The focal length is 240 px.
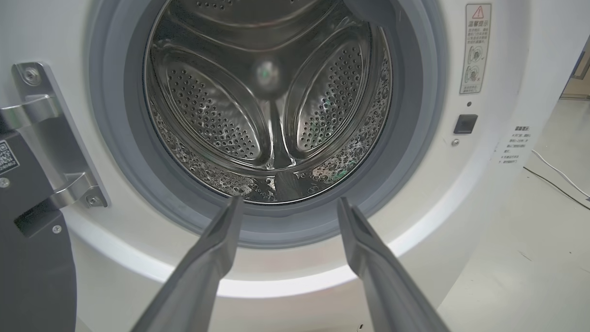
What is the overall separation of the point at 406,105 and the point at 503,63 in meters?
0.092

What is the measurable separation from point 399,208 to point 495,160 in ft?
0.382

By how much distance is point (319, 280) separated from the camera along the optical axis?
1.095 ft

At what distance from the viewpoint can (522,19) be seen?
0.184 metres

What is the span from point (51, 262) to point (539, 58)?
456mm

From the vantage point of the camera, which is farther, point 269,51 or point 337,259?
point 269,51

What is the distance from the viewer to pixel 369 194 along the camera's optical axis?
0.922ft

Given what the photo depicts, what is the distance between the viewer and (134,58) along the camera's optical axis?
0.182m

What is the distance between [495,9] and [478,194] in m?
0.197

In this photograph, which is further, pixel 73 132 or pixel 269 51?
pixel 269 51

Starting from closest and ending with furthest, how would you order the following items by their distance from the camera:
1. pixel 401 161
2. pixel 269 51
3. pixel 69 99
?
pixel 69 99
pixel 401 161
pixel 269 51

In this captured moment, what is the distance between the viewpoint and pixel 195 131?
1.890ft

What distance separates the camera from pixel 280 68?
0.523 metres

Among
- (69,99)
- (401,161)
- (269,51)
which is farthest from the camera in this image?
(269,51)

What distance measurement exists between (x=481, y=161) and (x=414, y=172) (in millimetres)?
74

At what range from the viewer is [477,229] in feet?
1.026

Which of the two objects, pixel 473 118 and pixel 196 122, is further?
pixel 196 122

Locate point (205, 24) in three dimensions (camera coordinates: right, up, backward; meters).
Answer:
(-0.181, 0.286, -0.467)

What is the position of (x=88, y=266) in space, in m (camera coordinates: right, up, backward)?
(-0.232, -0.113, -0.253)

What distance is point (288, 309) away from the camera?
1.132ft

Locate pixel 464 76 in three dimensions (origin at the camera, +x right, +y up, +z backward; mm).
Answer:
(161, 85, -218)

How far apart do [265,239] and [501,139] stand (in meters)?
0.288

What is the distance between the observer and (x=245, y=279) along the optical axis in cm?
32.4
